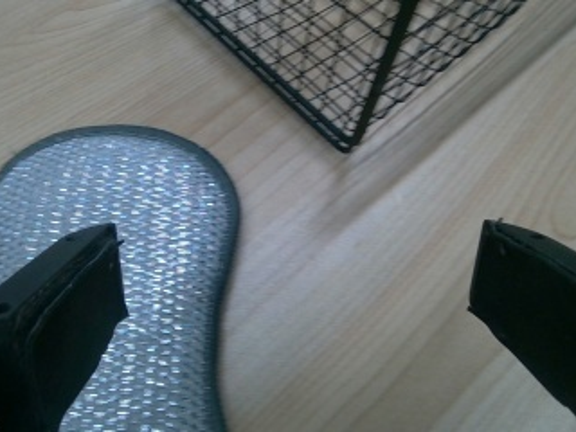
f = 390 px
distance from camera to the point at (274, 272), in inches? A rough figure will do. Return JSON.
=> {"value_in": 6}
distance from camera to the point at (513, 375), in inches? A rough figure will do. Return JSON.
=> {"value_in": 5}
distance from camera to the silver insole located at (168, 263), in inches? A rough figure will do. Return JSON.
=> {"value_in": 5}
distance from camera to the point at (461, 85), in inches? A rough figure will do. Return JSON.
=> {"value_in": 7}
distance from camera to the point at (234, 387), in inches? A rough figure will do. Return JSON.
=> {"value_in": 5}
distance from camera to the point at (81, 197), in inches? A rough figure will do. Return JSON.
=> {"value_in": 6}
